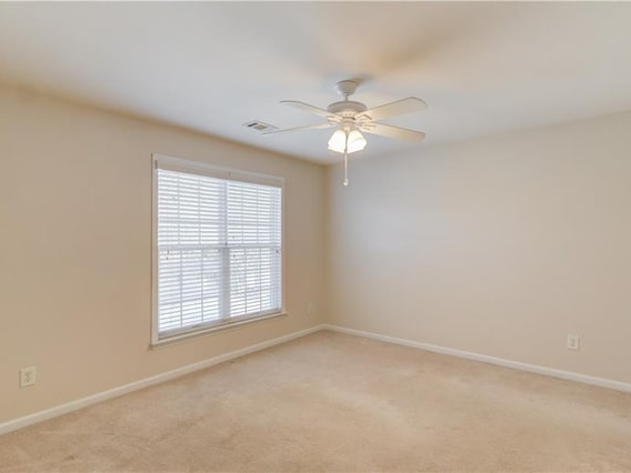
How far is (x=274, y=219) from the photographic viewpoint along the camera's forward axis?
450 centimetres

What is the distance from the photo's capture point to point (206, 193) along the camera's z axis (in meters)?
3.71

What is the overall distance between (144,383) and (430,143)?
370cm

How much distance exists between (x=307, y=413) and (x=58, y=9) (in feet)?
9.07

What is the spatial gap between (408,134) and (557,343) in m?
2.44

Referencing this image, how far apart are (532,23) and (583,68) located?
2.46 ft

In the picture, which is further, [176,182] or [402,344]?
[402,344]

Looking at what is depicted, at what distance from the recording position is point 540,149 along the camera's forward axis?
3.35 metres

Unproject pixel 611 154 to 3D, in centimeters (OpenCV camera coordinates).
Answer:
(252, -69, 299)

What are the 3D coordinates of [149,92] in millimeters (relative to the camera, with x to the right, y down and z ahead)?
(-1185, -1029, 2633)

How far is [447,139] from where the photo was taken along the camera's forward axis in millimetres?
3798

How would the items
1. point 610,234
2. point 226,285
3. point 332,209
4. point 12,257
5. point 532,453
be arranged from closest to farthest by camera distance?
point 532,453
point 12,257
point 610,234
point 226,285
point 332,209

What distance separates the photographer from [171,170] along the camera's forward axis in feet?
11.2

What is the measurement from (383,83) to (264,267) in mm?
2611

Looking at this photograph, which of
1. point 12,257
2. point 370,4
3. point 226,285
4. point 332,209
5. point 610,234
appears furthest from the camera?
point 332,209

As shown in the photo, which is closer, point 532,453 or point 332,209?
point 532,453

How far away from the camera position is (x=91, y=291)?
291 cm

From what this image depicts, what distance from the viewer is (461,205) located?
390cm

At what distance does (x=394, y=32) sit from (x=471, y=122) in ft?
5.69

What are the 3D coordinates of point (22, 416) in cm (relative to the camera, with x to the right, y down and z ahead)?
(-201, 124, 256)

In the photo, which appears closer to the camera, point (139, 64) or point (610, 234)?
point (139, 64)

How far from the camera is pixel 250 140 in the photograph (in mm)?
3862

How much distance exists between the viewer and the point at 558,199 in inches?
128
